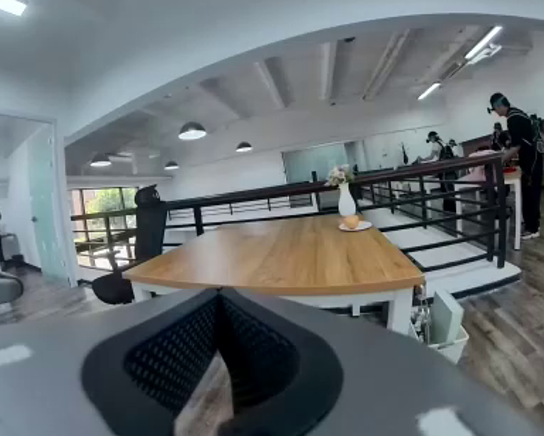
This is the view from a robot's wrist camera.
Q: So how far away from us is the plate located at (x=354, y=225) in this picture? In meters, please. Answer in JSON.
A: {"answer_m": 1.03}
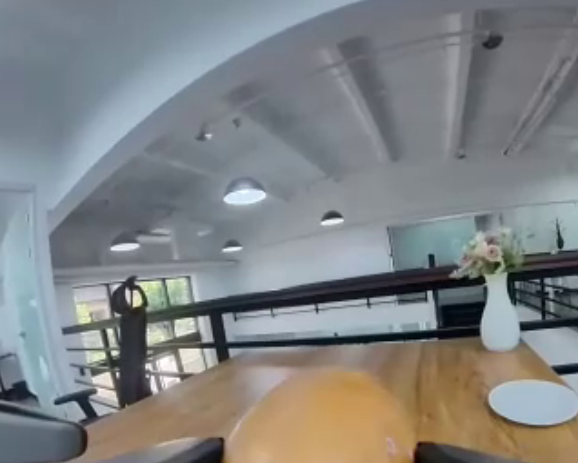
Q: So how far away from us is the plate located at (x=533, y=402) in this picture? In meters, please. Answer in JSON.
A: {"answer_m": 0.28}
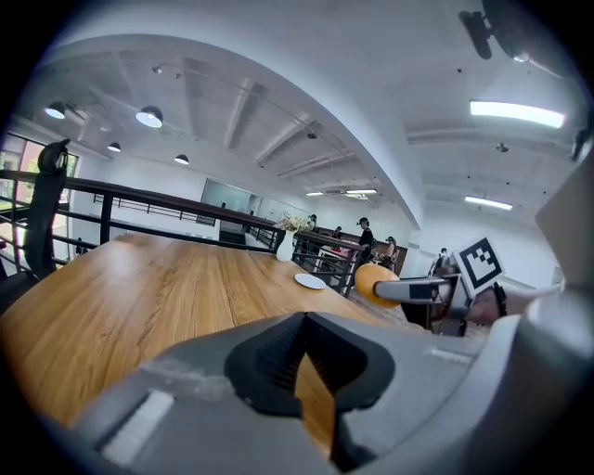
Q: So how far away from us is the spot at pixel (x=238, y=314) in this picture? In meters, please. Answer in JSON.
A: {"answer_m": 0.31}
